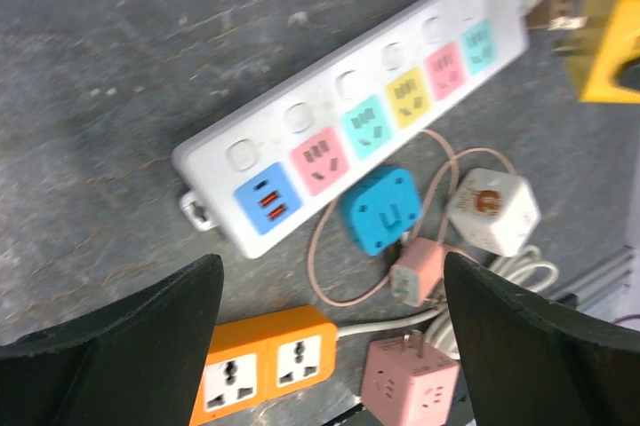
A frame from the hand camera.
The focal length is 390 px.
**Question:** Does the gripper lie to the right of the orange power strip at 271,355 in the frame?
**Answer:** Yes.

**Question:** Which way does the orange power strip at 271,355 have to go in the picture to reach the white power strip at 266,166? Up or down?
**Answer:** Up.

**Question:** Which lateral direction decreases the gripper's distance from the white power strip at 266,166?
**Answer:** Left.

